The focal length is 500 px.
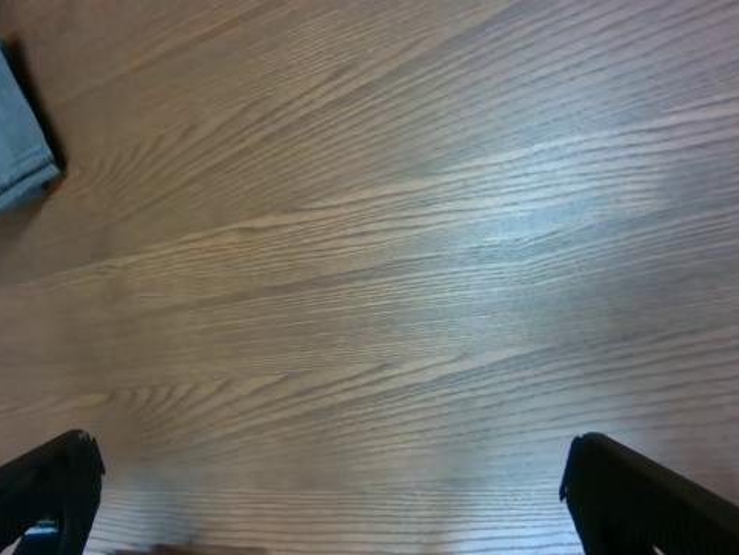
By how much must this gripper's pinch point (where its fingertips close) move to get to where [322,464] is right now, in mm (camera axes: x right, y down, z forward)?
(-40, 152, 401)

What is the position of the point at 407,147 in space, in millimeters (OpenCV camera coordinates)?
(33, -117, 454)

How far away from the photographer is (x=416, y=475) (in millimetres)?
464

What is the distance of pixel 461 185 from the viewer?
440mm

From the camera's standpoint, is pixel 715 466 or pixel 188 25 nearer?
pixel 715 466

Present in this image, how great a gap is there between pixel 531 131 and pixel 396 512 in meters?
0.361

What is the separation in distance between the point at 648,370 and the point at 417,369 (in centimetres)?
18.1

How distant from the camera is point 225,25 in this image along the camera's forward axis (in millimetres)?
514

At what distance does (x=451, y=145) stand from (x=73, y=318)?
0.507 m

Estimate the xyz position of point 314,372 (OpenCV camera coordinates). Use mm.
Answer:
(-55, 94, 495)

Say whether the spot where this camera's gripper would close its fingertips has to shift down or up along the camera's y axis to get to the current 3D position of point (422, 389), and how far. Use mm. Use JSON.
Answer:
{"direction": "down", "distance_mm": 67}

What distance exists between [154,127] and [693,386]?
57.1 cm

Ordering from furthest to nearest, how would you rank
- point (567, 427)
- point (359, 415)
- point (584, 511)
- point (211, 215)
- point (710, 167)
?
point (211, 215) > point (359, 415) > point (567, 427) > point (710, 167) > point (584, 511)

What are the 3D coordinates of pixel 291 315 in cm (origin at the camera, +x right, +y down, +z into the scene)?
(-7.9, 3.8, 50.1)

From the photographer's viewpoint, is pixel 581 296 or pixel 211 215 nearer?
pixel 581 296

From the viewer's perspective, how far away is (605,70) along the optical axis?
0.399 metres

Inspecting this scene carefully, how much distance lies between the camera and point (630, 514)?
7.9 centimetres

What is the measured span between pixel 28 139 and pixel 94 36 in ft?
0.487

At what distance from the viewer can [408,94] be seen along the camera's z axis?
0.452 m

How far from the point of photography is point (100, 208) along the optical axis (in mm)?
585

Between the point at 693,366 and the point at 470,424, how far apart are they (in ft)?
0.574

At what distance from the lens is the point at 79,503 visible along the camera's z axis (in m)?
0.084

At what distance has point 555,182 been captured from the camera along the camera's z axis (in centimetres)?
41.5

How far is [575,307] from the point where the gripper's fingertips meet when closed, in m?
0.362

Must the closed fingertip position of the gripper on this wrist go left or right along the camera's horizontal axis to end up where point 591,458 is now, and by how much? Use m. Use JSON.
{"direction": "right", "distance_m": 0.046}

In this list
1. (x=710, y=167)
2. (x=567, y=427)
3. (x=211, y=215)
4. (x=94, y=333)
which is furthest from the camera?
(x=94, y=333)

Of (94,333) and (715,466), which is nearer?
(715,466)
